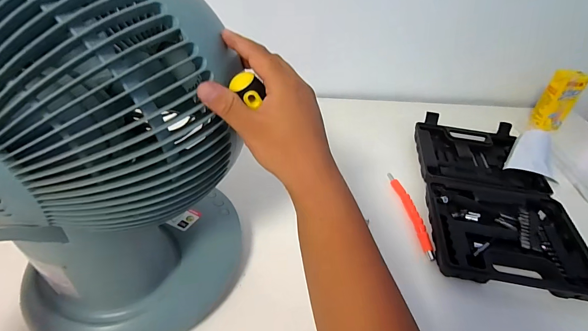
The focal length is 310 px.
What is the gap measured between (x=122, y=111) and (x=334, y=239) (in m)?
0.170

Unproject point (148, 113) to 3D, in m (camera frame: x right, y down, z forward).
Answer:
(-0.097, -0.035, 0.211)

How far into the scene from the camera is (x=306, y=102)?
0.796ft

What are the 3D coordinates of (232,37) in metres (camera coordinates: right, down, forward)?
(-0.048, -0.103, 0.247)

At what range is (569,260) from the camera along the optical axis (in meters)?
0.427

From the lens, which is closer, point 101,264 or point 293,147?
point 293,147

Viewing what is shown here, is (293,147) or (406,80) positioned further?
(406,80)

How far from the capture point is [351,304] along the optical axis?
24.5cm

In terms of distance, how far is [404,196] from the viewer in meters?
0.515

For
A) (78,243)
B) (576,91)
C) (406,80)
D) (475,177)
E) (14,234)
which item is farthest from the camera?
(406,80)

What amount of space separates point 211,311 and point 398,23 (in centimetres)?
106.7

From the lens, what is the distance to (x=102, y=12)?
200 millimetres

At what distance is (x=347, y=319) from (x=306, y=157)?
0.135 meters

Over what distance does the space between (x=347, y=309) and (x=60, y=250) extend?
262 mm

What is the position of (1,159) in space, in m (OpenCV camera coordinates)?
(-0.170, -0.004, 0.189)

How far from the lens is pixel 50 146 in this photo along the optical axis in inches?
7.62

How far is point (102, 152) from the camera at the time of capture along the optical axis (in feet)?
0.676

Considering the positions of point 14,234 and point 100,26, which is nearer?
point 100,26

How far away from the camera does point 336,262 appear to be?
0.239 metres

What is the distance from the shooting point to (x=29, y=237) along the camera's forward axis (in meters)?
0.237

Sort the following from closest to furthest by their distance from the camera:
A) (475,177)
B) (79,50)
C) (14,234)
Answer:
(79,50), (14,234), (475,177)

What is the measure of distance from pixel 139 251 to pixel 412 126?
21.30 inches

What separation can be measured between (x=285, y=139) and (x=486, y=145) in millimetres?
546
